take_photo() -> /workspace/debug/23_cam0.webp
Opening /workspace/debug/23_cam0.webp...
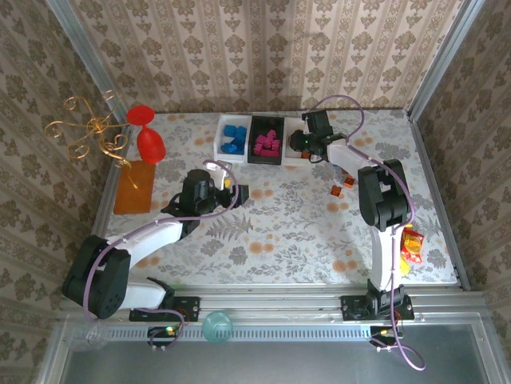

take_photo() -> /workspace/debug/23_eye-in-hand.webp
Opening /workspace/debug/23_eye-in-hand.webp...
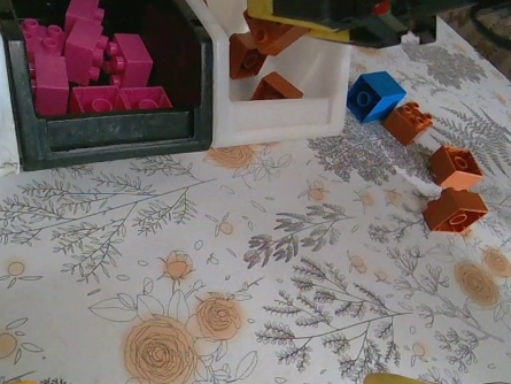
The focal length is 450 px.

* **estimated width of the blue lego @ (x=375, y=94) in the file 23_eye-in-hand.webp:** 1.9 inches.
